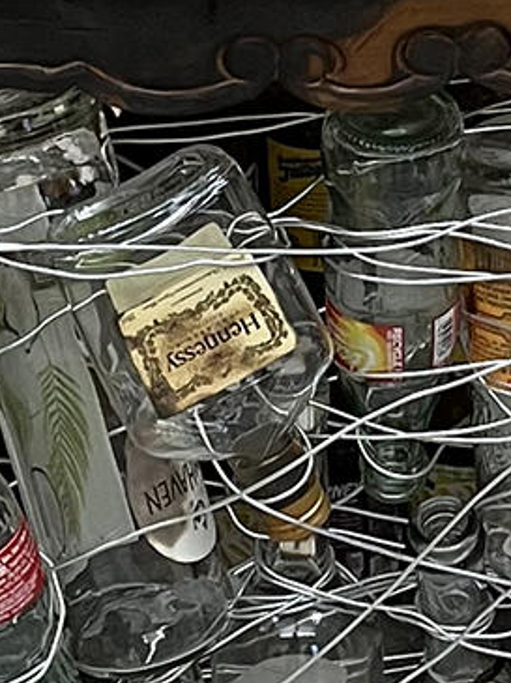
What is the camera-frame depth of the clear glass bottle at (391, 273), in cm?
129.2
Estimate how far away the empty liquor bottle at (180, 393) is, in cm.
125.7
